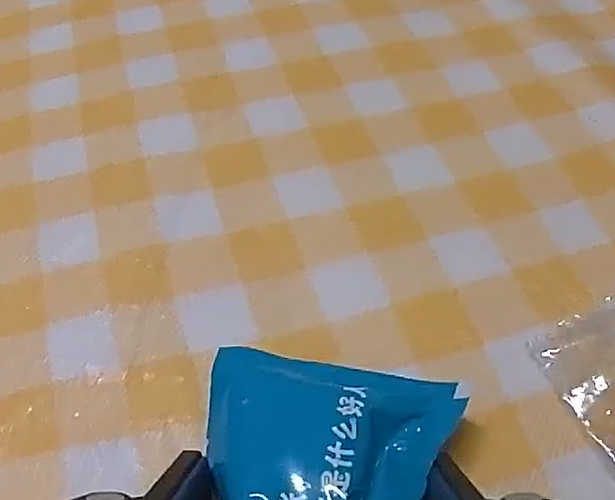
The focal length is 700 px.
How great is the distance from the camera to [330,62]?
26.4cm

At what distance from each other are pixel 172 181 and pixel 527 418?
13.1 centimetres

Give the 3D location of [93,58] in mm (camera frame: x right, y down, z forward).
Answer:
(-85, -77, 266)

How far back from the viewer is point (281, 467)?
14.2cm

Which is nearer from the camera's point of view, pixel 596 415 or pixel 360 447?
pixel 360 447

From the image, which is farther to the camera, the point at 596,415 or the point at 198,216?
the point at 198,216

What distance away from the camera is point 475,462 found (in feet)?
0.541

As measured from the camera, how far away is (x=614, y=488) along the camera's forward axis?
0.158 m

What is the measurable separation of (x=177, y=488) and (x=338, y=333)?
3.06 inches

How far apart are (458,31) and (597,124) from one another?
0.071m

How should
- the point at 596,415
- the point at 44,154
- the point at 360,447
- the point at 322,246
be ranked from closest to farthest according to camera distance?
the point at 360,447 → the point at 596,415 → the point at 322,246 → the point at 44,154

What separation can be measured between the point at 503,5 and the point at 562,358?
6.80 inches

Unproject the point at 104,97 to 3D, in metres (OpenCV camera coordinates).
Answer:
(-0.075, -0.057, 0.250)

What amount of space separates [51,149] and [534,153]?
0.547 feet

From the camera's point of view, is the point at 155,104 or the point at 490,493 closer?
the point at 490,493

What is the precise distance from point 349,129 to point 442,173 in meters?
0.036

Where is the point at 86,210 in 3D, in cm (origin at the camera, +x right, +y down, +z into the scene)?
(-7.0, -1.3, 21.6)

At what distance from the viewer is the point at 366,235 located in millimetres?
212

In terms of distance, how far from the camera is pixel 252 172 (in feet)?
0.745

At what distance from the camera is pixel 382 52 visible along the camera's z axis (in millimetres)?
267

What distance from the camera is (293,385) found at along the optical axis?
0.153m

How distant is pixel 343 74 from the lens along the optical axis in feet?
0.850

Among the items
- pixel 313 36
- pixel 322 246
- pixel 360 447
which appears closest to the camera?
pixel 360 447
